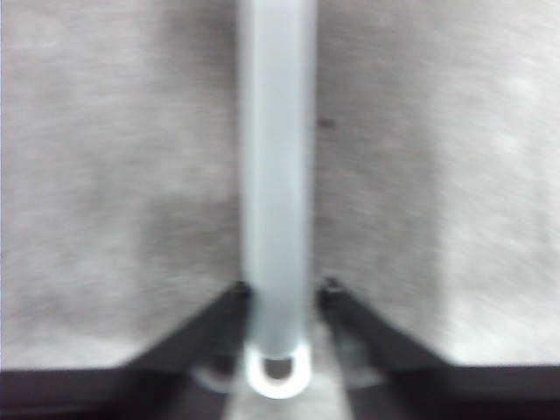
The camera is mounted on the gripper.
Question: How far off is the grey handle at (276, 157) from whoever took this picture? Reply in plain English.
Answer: About 124 millimetres from the camera.

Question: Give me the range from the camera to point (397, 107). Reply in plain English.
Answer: Somewhere near 139 millimetres.

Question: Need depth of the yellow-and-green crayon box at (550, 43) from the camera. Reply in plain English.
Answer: I can't answer that: there isn't a yellow-and-green crayon box in the photo.

